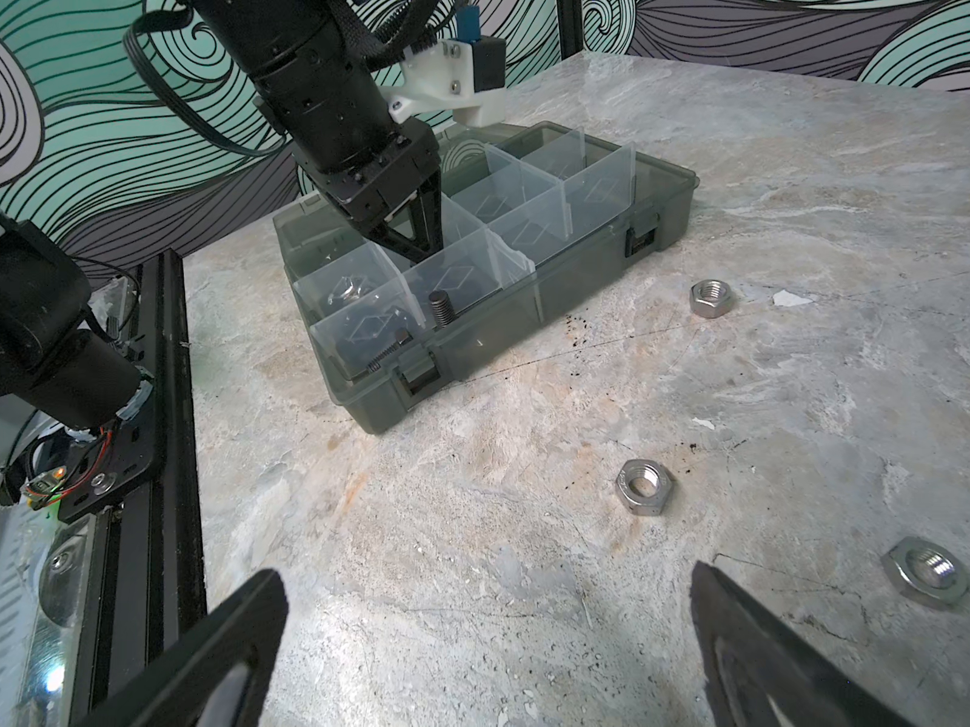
Q1. Ignoring left-right and up-down, how far ahead of the fingers along the gripper's axis is the grey-green organizer box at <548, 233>?
A1. 0.284 metres

Q2. Ignoring left-right and up-down, how far ahead of the fingers along the gripper's axis is the silver nut at <924, 571>?
A2. 0.046 metres

Q3. For the fingers to point straight at the grey-green organizer box, how much horizontal and vertical travel is needed?
A3. right 0.059 metres, up 0.020 metres

